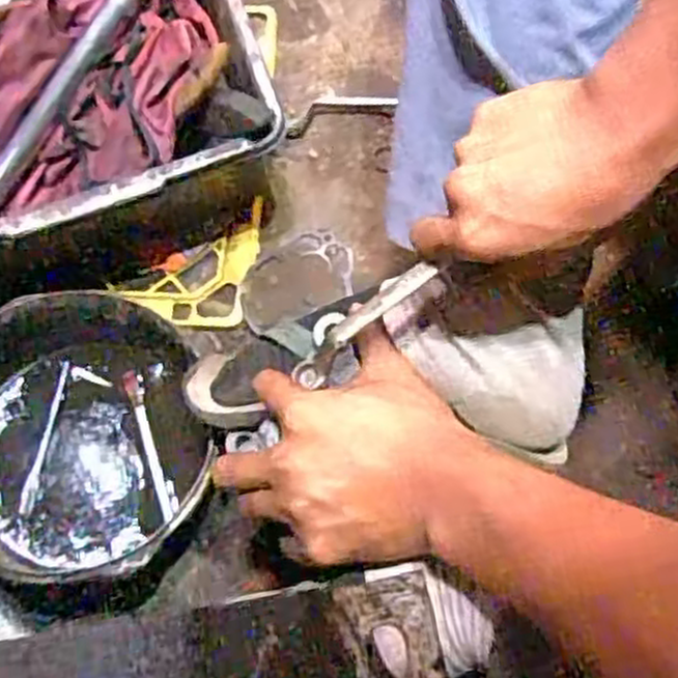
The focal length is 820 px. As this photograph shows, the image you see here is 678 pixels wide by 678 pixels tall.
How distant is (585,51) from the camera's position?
43.8cm

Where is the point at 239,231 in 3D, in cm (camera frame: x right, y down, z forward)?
(-8.3, -9.1, 68.6)

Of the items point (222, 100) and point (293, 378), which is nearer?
point (293, 378)

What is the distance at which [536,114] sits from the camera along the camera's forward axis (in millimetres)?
388

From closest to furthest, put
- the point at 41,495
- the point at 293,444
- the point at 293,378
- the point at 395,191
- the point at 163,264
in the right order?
the point at 293,444 < the point at 293,378 < the point at 395,191 < the point at 41,495 < the point at 163,264

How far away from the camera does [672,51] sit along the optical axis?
34.0cm

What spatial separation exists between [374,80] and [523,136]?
39.0 centimetres

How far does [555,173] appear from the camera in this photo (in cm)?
37.6

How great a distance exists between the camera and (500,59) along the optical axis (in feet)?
1.479

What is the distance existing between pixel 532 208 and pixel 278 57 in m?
0.447

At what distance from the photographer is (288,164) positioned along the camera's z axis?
2.339 ft

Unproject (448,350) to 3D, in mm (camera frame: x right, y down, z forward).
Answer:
(65, 6, 492)

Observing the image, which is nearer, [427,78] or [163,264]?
[427,78]

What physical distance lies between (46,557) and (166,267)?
0.232m

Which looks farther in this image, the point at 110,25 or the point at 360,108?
the point at 360,108

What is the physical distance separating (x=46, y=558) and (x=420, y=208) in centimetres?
35.3

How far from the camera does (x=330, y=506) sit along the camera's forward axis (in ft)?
1.379

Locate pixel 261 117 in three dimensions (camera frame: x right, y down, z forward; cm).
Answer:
(-5.4, -15.6, 56.4)

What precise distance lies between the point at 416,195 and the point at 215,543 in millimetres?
288

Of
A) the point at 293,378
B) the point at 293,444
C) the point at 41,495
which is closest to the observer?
the point at 293,444

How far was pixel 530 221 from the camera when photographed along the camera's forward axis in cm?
38.6

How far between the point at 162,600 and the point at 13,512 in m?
0.122

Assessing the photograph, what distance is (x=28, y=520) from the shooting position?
60.1 centimetres
